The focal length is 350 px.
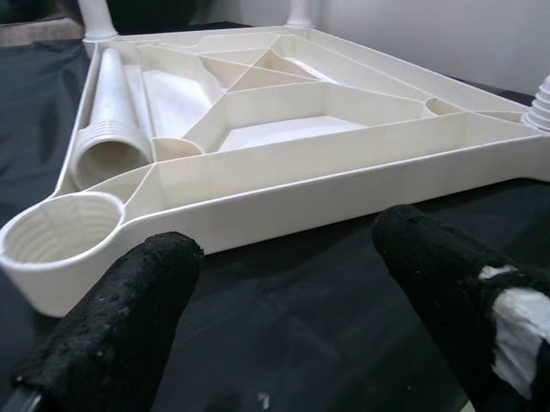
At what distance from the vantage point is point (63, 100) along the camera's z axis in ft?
1.25

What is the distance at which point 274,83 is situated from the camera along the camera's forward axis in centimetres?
37.5

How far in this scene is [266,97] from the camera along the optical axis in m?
0.33

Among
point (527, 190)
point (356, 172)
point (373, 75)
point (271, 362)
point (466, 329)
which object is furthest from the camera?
point (373, 75)

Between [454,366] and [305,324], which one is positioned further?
[305,324]

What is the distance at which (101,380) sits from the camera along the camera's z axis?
5.6 cm

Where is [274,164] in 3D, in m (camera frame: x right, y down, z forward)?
(-0.003, -0.026, 0.220)

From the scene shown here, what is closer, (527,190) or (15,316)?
(15,316)

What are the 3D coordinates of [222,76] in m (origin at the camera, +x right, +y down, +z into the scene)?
(-0.066, -0.149, 0.404)

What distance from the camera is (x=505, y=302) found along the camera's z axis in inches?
2.29

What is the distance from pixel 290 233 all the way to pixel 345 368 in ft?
0.27

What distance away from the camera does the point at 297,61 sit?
1.675 feet

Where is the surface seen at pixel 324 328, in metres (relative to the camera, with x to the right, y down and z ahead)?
(0.020, 0.055, 0.159)

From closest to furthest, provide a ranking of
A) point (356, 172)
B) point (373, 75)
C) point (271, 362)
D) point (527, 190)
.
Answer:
point (271, 362), point (356, 172), point (527, 190), point (373, 75)

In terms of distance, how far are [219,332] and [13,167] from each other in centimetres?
22.3

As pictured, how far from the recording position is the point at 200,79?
41.3 centimetres

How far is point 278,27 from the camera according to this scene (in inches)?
22.23

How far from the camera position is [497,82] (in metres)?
0.42

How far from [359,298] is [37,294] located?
142mm

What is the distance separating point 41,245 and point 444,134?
256 millimetres

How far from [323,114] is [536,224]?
203 millimetres

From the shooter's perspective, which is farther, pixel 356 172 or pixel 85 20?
pixel 85 20

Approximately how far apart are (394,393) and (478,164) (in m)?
0.15
